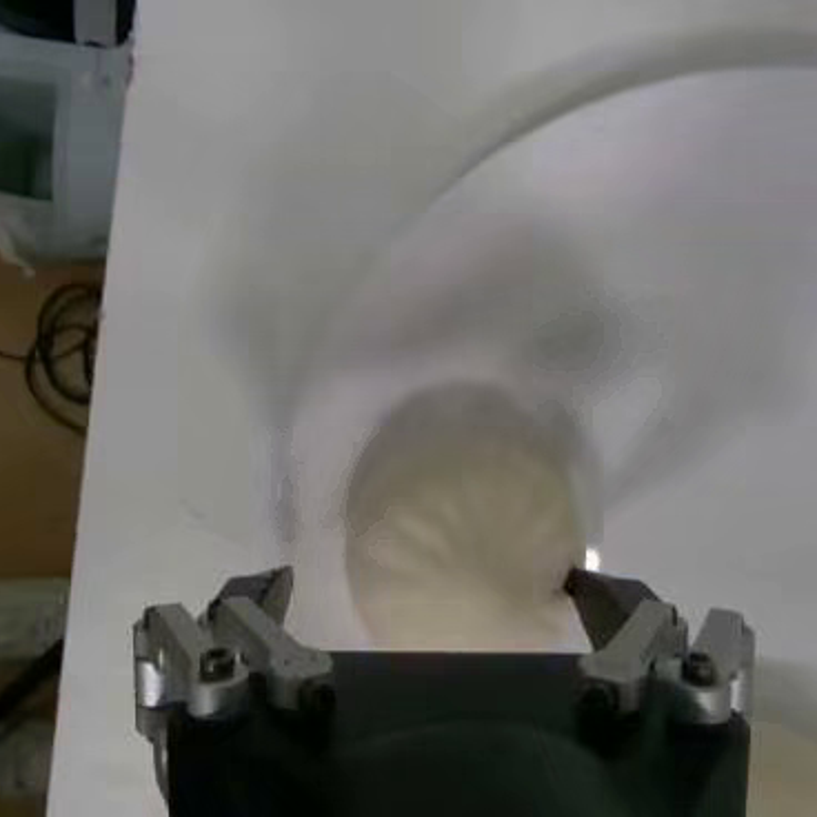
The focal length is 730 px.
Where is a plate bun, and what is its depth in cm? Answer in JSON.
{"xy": [465, 525], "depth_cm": 21.6}
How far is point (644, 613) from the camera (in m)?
0.177
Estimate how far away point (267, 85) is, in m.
0.263
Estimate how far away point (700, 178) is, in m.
0.237
